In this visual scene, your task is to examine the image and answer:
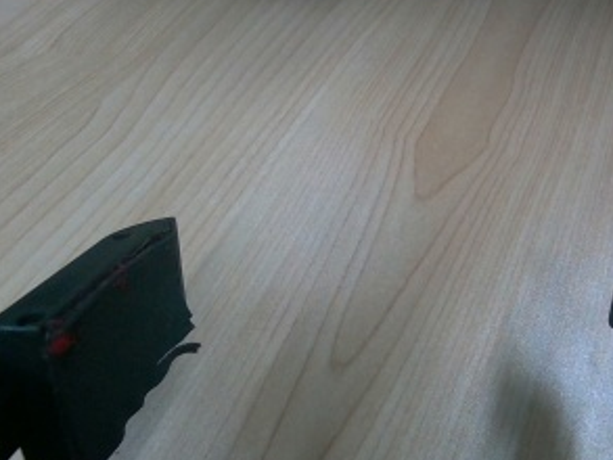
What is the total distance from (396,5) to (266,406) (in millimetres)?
177

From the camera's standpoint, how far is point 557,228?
0.130m

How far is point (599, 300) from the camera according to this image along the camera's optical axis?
116 millimetres

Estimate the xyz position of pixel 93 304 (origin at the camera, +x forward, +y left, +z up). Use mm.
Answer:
(67, 29, -10)

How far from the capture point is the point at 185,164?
0.163 m

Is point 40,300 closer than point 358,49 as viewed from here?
Yes

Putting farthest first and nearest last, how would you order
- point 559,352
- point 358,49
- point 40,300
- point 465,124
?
point 358,49
point 465,124
point 559,352
point 40,300

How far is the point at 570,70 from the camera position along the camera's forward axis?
0.165 metres

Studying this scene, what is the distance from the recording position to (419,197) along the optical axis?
142 mm

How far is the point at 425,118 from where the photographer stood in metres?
0.161

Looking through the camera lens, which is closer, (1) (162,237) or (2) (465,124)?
(1) (162,237)

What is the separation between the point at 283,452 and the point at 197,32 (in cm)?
17.6

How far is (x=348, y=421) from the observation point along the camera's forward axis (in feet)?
0.360

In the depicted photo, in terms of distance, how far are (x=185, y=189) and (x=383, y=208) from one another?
0.219ft

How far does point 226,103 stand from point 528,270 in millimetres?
124

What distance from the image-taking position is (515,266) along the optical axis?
12.5 centimetres

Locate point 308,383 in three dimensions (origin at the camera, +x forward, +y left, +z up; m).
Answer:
(0.116, -0.001, -0.039)

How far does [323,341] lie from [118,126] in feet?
0.380

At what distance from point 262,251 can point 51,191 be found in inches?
3.14

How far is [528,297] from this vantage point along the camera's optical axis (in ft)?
0.392

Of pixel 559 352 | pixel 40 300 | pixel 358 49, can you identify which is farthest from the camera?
pixel 358 49

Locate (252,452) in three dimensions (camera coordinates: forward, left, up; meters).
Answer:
(0.109, 0.012, -0.053)

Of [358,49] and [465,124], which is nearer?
[465,124]
